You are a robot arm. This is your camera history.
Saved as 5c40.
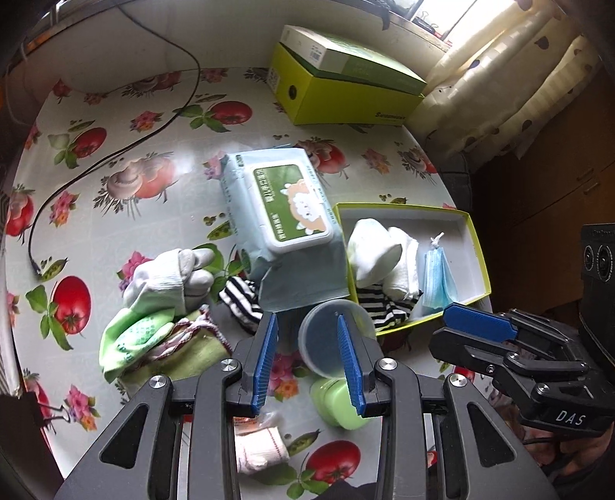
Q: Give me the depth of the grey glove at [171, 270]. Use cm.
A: 18.1
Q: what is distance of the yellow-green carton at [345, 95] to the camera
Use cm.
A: 32.0
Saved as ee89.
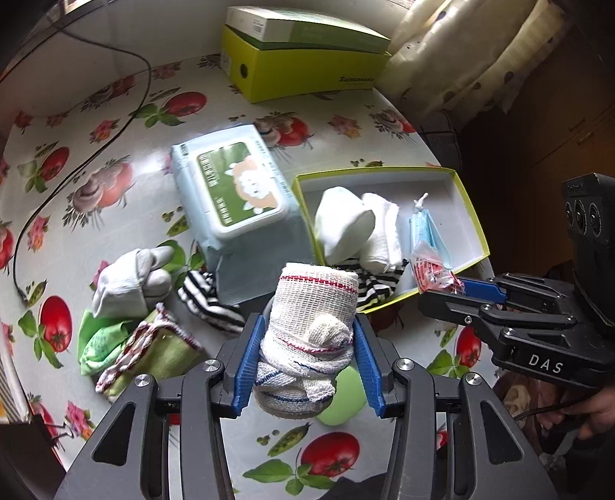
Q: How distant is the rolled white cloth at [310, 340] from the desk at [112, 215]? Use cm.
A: 26.6
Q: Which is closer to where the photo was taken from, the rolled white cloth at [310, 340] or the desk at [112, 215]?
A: rolled white cloth
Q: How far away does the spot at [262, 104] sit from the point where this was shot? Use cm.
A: 31.3
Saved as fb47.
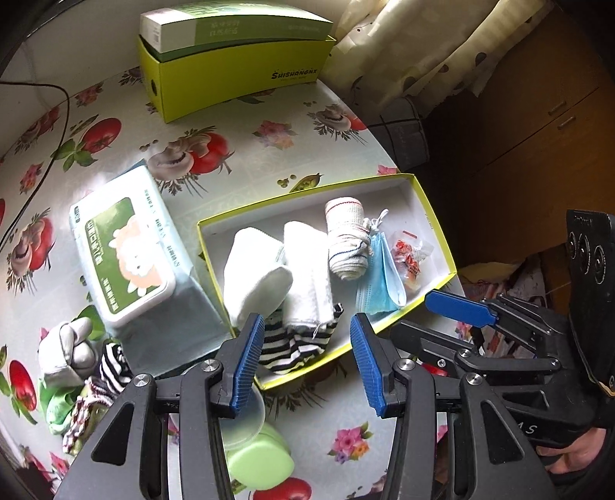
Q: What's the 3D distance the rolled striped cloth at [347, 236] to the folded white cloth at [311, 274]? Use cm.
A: 4.9
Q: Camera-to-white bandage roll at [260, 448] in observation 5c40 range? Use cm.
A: 15.2
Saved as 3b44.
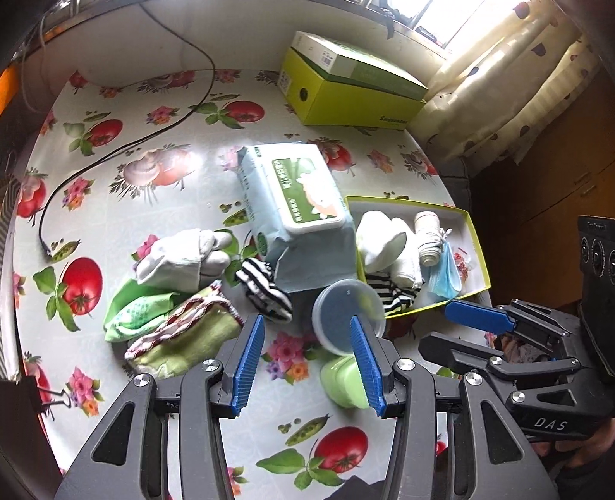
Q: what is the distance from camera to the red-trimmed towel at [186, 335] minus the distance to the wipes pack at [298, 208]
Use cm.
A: -4.4
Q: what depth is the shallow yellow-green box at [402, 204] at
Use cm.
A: 32.9
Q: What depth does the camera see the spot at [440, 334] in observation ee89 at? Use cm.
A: 26.8
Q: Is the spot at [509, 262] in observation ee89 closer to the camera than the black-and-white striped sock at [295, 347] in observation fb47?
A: no
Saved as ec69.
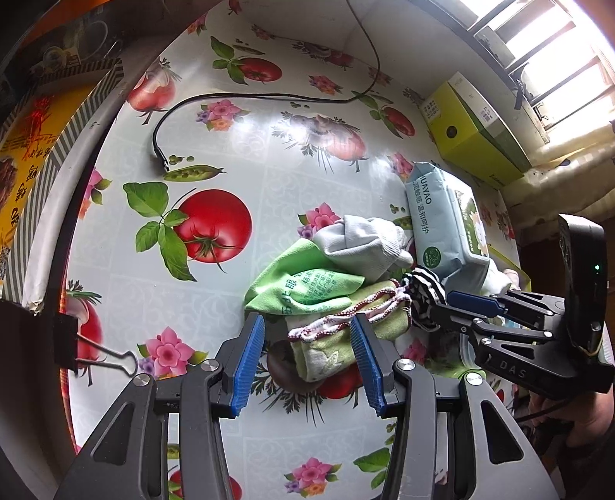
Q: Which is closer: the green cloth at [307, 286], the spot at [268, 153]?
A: green cloth at [307, 286]
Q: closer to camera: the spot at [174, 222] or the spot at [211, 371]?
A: spot at [211, 371]
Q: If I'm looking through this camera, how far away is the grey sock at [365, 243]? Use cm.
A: 18.8
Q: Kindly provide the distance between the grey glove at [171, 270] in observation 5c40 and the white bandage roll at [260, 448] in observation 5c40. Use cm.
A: 17.7
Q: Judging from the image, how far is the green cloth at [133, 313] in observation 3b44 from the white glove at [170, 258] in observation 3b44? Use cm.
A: 6.6
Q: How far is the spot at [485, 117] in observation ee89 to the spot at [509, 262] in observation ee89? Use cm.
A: 63.1
